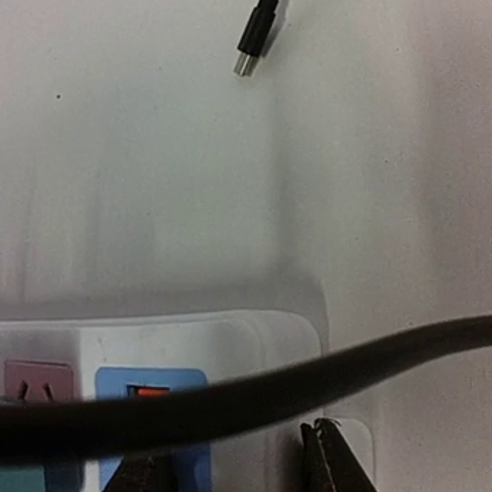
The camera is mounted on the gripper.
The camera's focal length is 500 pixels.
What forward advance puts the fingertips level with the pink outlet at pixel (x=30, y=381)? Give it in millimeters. 28 mm
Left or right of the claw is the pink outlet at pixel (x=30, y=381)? left
